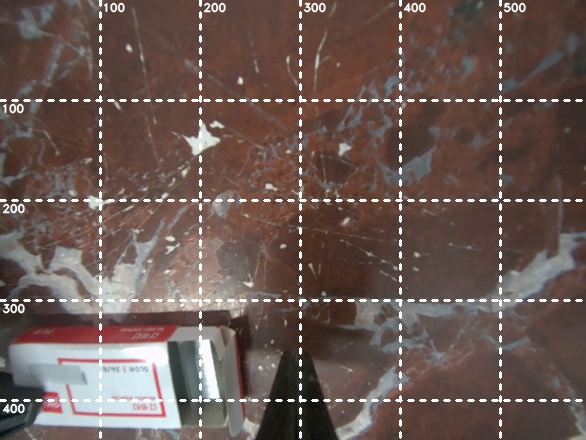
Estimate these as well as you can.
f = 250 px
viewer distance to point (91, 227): 0.101 meters
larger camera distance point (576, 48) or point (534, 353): Point (534, 353)
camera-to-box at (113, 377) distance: 0.101 meters
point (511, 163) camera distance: 0.087 meters
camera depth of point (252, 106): 0.088 meters
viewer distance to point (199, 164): 0.093 meters
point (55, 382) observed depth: 0.104 meters
